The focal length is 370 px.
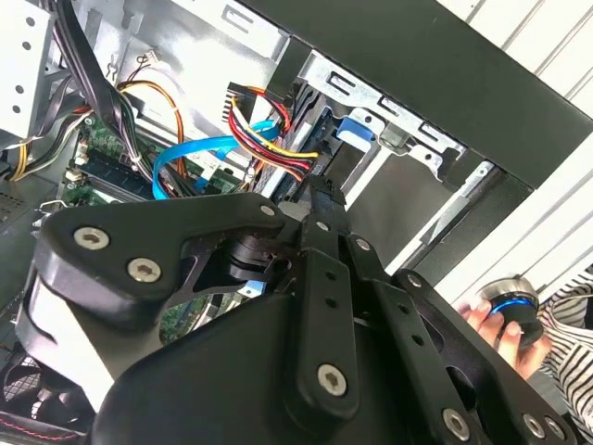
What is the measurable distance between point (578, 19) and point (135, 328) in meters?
0.383

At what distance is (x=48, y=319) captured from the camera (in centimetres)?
6.9

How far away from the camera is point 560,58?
0.998ft

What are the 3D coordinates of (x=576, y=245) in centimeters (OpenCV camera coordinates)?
(31.0, 2.7, 40.0)

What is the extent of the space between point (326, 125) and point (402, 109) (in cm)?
4.2

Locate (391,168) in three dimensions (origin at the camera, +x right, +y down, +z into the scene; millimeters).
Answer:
(82, -44, 310)

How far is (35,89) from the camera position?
0.161 m

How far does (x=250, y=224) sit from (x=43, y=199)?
0.323 metres

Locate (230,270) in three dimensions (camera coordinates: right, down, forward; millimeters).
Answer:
(-19, 14, 107)

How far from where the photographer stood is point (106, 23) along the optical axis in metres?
0.237

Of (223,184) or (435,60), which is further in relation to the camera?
(223,184)

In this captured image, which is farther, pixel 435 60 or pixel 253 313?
pixel 435 60

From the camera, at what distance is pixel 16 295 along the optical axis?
0.392 meters

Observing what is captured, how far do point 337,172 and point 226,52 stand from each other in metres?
0.176

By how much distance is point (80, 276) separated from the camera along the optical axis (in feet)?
0.208

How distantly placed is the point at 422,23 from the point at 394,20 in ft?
0.035

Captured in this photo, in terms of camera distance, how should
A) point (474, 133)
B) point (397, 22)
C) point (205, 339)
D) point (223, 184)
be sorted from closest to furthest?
point (205, 339), point (397, 22), point (474, 133), point (223, 184)

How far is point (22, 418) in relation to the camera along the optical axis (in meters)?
0.310

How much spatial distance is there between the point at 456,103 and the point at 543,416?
114mm

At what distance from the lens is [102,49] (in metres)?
0.246

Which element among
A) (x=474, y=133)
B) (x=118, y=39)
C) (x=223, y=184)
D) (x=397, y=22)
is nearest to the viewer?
(x=397, y=22)

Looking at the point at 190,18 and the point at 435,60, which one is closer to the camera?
the point at 435,60

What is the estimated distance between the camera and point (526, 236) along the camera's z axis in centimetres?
39.6
